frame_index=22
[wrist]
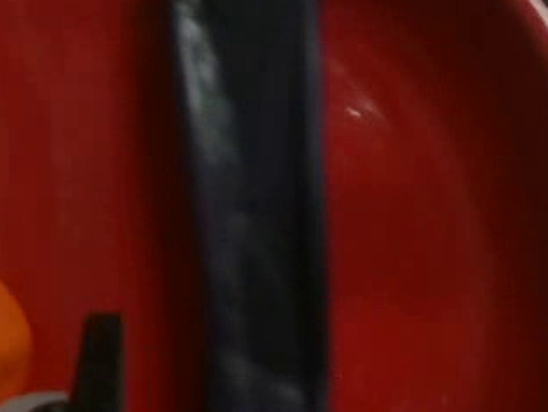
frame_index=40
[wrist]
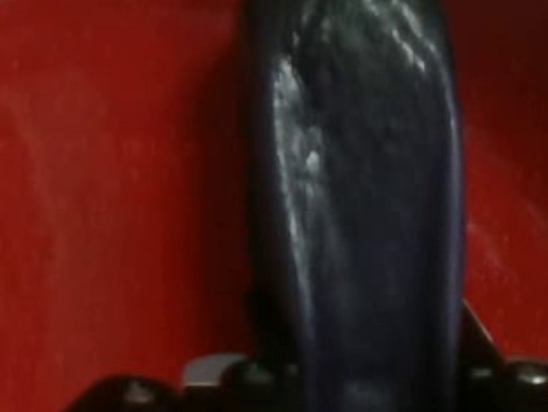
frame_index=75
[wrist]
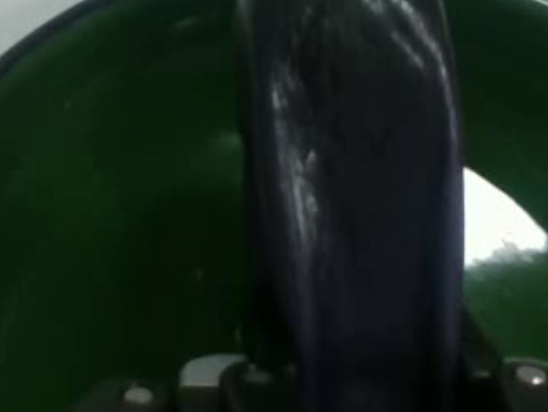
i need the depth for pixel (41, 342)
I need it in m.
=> 0.236 meters.
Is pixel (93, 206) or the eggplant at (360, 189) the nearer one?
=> The eggplant at (360, 189).
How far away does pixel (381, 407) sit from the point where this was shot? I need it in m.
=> 0.158 meters.
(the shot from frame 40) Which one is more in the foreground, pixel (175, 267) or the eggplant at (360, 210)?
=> The eggplant at (360, 210).
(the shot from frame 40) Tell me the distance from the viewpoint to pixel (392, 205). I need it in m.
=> 0.161 meters.
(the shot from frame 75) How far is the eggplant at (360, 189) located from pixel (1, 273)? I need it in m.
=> 0.108 meters.
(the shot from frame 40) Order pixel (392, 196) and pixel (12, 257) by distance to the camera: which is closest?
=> Pixel (392, 196).
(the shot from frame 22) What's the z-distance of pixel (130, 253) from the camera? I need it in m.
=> 0.276 meters.
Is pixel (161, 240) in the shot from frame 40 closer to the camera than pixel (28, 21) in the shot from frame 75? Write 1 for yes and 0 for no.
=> 1
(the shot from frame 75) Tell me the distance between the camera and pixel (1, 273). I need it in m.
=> 0.237 meters.
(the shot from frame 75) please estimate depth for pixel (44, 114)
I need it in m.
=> 0.242 meters.
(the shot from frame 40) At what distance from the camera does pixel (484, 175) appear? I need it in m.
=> 0.225 meters.
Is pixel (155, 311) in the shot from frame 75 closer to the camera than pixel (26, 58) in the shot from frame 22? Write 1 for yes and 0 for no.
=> 1
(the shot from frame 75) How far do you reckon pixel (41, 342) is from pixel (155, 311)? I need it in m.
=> 0.027 meters.
